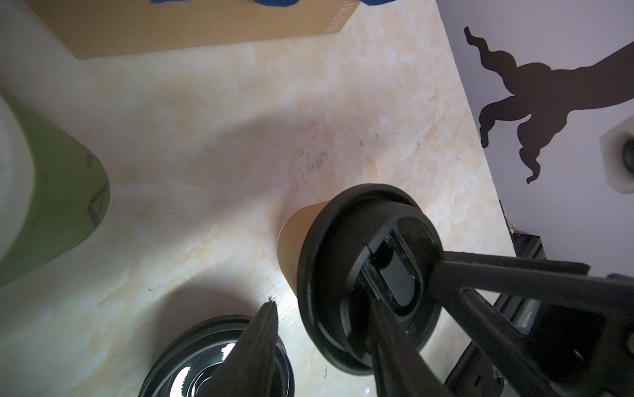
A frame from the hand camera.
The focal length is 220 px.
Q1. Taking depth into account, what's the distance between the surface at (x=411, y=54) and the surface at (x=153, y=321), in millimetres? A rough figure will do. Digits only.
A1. 350

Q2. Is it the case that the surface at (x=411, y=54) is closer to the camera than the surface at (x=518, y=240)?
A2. Yes

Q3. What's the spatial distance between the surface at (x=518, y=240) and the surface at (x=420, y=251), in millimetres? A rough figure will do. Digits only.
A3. 432

